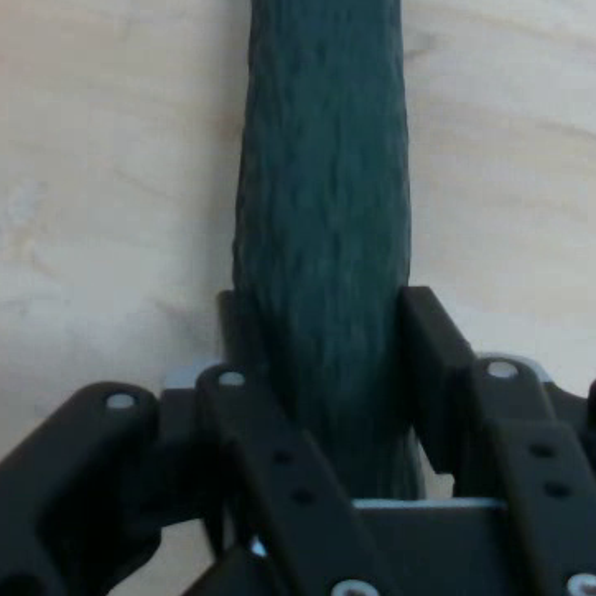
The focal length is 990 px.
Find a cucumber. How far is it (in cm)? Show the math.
Pixel: (321, 249)
Endpoints: (241, 170), (407, 167)
Apparent span = sqrt((407 - 241)**2 + (170 - 167)**2) = 166 px
Physical span ~ 3.4 cm
Distance from the camera = focal length * physical span / apparent span = 990 * 3.4 / 166 = 20.3 cm
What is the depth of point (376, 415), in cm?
18.3
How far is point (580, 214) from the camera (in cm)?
23.4
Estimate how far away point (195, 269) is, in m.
0.243
